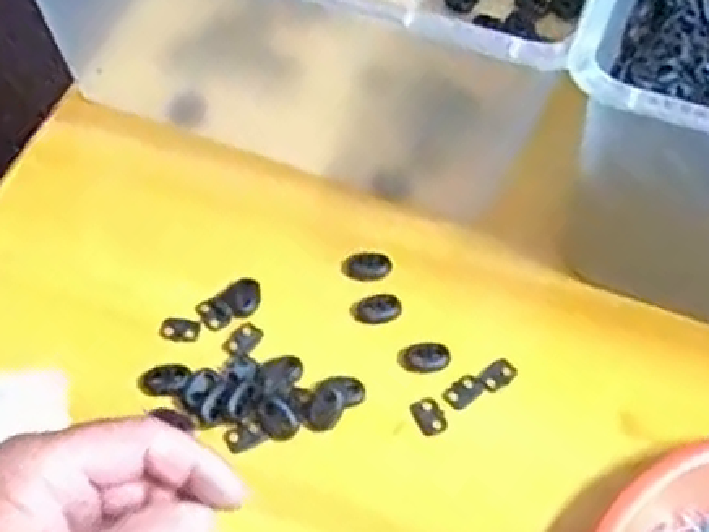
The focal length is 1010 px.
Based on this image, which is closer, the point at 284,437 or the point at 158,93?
the point at 284,437

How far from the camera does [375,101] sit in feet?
1.90

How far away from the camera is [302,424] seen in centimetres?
45.4

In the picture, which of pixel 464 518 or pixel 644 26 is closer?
pixel 464 518

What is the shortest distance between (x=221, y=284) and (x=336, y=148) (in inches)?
4.45

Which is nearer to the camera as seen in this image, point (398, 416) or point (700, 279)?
point (398, 416)

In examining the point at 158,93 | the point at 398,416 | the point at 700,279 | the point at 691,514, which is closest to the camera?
the point at 691,514

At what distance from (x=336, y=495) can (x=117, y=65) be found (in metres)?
0.29

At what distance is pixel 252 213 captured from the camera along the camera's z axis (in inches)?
20.34

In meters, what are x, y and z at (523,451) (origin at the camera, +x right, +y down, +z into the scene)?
(0.077, 0.084, 0.458)

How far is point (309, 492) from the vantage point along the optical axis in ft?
1.45

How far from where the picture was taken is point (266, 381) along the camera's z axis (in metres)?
0.46

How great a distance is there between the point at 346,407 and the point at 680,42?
25.8cm

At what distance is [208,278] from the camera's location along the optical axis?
496 mm

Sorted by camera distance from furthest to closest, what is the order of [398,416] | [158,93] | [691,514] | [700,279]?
1. [158,93]
2. [700,279]
3. [398,416]
4. [691,514]

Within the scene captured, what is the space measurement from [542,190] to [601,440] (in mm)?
132

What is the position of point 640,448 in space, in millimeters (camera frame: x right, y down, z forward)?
(131, 84, 461)

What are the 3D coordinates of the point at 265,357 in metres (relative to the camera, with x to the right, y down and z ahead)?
(-0.042, 0.043, 0.480)

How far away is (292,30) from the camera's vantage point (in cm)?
59.9

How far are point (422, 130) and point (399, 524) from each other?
0.753ft

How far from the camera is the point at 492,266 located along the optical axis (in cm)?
50.7

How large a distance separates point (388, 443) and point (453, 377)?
4.5 cm

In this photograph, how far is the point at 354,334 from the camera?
1.595ft
